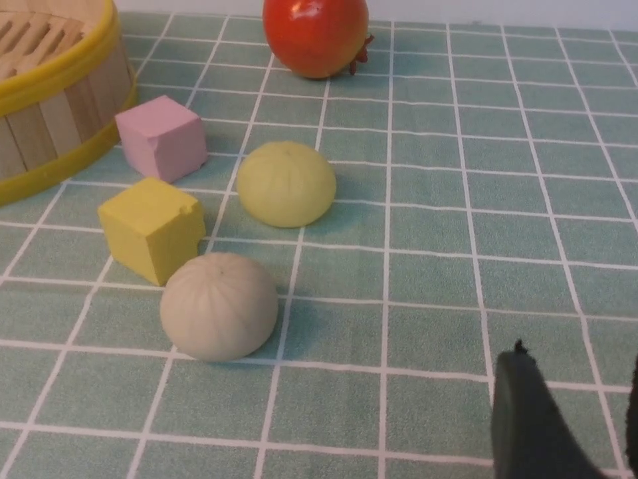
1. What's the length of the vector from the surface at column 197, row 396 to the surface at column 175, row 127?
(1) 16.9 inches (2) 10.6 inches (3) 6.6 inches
3
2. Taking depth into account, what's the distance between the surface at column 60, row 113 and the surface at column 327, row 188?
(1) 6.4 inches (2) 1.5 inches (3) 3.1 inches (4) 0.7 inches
1
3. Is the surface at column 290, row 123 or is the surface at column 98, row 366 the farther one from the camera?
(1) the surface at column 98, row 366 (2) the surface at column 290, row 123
2
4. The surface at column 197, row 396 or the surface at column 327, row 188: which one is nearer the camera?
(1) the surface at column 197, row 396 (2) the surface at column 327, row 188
1
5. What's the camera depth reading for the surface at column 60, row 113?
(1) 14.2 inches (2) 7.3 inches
1
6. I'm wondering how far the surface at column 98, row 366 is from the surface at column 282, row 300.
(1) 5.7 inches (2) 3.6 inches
2
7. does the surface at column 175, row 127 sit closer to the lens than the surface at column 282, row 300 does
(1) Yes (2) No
2
